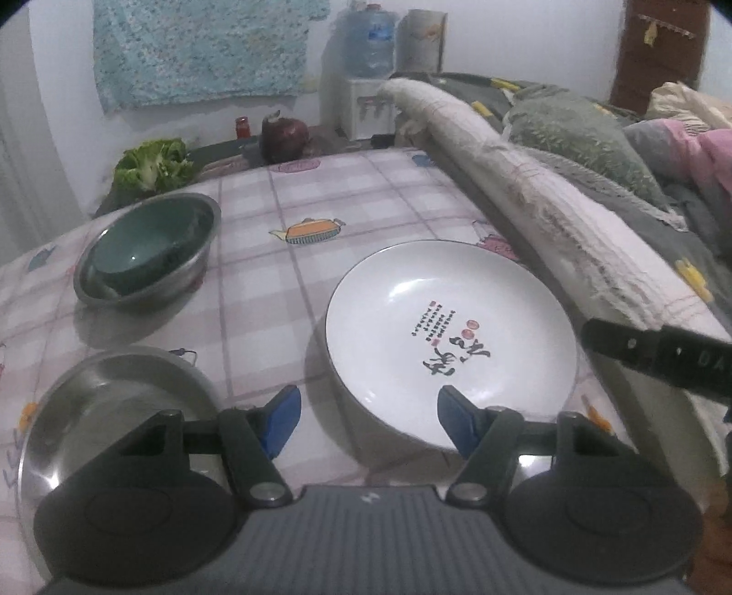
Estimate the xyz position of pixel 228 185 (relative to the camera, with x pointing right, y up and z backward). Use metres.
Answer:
(-0.198, 0.179, -0.431)

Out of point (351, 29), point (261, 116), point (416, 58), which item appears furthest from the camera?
point (261, 116)

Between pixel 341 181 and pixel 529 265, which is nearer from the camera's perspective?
pixel 529 265

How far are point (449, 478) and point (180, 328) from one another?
24.2 centimetres

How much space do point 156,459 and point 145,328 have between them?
9.87 inches

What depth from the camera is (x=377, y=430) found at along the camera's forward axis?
0.21 metres

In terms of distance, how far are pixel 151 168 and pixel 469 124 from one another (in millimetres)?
561

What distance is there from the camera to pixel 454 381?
0.23 meters

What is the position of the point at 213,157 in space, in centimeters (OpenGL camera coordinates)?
(-34.0, 33.8, -63.7)

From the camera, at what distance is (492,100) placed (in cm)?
63.0

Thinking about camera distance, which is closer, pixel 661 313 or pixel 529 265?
pixel 661 313

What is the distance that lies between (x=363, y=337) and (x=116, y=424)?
0.20m

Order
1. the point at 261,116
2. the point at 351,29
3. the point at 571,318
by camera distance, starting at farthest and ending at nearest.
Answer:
1. the point at 261,116
2. the point at 351,29
3. the point at 571,318

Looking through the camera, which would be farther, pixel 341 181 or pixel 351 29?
pixel 351 29

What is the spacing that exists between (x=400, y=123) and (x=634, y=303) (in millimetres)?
661

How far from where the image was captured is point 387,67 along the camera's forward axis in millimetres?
1485

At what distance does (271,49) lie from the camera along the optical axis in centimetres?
140.8

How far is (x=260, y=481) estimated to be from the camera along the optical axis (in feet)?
0.21

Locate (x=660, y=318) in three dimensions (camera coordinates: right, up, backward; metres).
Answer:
(0.249, -0.006, -0.212)

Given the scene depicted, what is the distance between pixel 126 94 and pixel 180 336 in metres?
2.00

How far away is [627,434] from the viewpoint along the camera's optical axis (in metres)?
0.21

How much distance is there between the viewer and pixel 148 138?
152.9cm

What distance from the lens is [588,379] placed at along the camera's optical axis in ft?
0.79
